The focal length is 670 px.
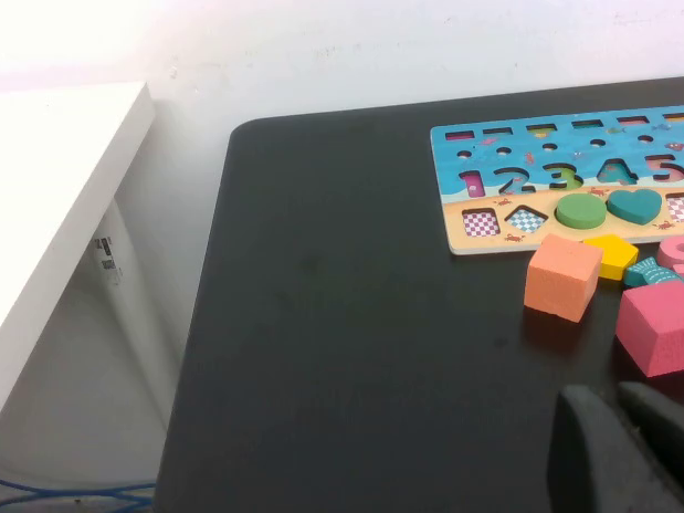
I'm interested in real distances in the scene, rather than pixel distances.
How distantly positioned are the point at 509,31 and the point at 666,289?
347 mm

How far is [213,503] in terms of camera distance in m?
0.328

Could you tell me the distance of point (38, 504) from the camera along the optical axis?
105.4 cm

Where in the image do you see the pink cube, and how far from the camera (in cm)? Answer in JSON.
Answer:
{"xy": [660, 326], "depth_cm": 35.8}

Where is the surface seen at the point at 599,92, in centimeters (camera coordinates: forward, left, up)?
(64.9, -24.7, 15.8)

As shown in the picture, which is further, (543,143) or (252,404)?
(543,143)

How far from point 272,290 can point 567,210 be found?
22.1 cm

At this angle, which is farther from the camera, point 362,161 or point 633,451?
point 362,161

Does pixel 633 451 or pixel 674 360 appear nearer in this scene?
pixel 633 451

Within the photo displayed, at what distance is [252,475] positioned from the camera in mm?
338

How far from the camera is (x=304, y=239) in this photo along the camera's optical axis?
0.500 meters

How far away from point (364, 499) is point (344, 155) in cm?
34.2

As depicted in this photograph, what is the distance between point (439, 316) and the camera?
0.423m

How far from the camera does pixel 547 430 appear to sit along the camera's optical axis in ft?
1.151

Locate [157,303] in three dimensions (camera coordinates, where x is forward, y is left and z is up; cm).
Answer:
(82.9, 22.6, -5.8)

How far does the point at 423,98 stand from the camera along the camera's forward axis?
2.222ft

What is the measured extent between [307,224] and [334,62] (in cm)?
21.4

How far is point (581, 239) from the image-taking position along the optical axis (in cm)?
47.2

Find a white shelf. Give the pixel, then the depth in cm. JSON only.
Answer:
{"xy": [59, 202], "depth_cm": 49.9}
